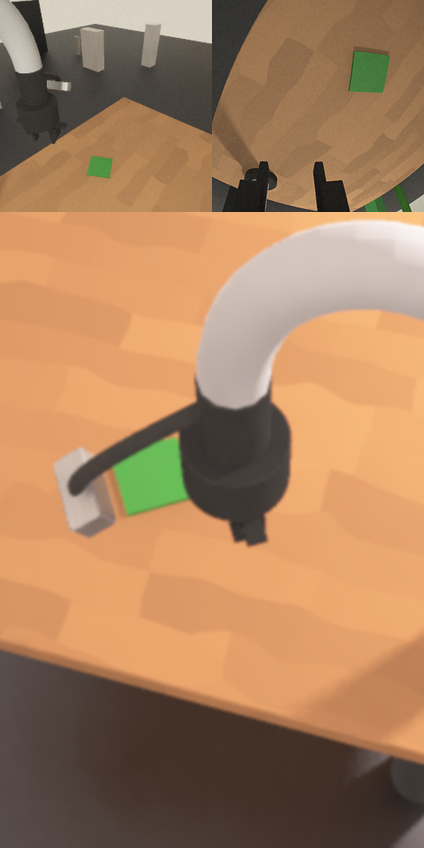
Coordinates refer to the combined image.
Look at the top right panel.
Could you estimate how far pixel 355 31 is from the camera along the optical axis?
0.654ft

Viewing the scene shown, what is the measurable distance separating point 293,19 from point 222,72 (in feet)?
2.970

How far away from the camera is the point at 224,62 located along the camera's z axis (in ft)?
2.635

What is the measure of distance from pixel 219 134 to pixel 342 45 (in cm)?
29.7

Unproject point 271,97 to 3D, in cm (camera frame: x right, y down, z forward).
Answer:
(-7.7, -1.4, 23.5)

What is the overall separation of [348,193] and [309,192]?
0.140m

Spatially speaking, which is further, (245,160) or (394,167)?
(394,167)

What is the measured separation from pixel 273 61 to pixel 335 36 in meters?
0.101

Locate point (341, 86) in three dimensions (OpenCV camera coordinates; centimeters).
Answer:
(3.9, -3.2, 24.2)

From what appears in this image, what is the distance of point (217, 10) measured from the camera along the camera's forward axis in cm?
62.4

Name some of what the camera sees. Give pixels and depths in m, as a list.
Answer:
- tile (368, 72): 0.229 m

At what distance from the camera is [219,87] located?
0.880 metres

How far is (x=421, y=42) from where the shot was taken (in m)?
0.216

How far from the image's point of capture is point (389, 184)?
45.9cm

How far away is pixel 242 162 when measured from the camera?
12.18 inches

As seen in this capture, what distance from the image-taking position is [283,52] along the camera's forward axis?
0.663 feet
